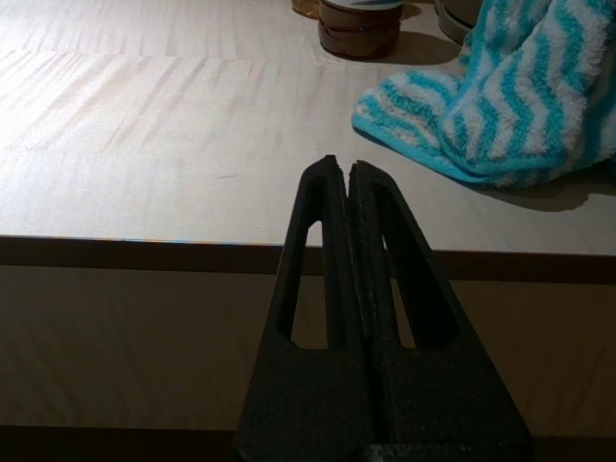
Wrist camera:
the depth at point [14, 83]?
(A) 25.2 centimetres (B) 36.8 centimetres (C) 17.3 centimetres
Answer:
B
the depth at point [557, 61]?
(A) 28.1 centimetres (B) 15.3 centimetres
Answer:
A
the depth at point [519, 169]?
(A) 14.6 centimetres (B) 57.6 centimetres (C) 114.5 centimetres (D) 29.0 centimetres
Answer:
D
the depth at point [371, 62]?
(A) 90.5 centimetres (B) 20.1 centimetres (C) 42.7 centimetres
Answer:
C
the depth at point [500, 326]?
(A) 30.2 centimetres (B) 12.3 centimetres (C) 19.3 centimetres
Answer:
A
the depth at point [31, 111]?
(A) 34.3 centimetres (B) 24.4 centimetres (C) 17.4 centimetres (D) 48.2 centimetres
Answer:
A
